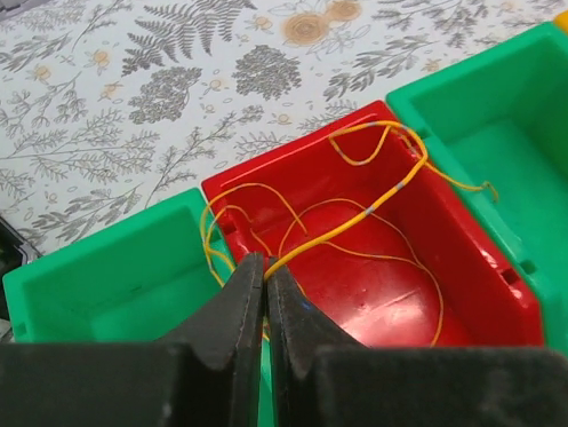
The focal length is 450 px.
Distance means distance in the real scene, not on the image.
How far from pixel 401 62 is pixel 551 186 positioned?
6.01 inches

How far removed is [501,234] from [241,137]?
0.686 feet

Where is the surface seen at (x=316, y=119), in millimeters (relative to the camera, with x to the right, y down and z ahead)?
(25, -75, 362)

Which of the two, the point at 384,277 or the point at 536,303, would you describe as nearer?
the point at 536,303

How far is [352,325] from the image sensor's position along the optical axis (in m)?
0.287

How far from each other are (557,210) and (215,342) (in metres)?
0.305

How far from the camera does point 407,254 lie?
11.94 inches

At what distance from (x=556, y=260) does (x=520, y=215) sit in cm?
3.6

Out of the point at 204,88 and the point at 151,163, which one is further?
the point at 204,88

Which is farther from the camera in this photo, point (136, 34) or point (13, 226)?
point (136, 34)

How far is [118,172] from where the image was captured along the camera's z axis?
35.8 cm

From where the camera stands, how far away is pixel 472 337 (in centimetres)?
27.5

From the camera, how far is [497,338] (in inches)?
9.62

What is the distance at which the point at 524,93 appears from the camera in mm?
313

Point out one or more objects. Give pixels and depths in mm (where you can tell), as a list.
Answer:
- red bin (393, 277): 298 mm
- thin orange-yellow cable (370, 211)

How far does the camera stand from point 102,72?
406 millimetres

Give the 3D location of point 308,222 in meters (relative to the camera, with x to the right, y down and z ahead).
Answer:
(0.017, 0.006, 0.318)

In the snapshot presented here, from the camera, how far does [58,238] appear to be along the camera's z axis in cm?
33.7
